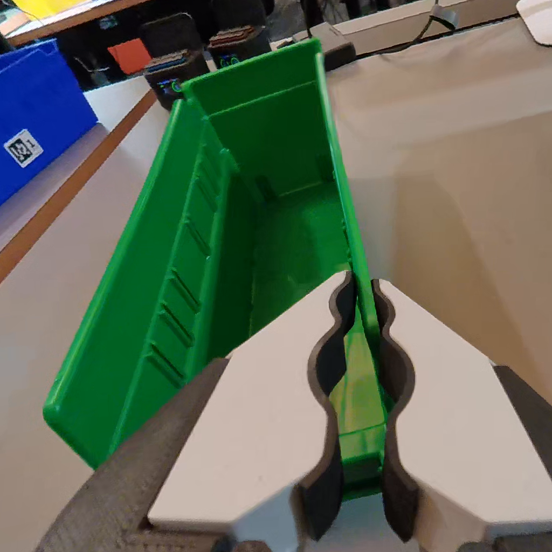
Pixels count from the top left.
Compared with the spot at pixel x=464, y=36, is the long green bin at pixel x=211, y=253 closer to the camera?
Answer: Yes
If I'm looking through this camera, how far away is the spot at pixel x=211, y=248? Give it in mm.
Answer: Around 274 millimeters.
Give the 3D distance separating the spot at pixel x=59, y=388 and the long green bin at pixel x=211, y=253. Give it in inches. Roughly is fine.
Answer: roughly 5 inches
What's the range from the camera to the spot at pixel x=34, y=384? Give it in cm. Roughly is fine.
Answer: That's 34 centimeters.
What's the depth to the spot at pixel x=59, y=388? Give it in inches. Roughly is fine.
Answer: 6 inches, roughly.
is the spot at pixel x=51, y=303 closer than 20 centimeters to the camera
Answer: No
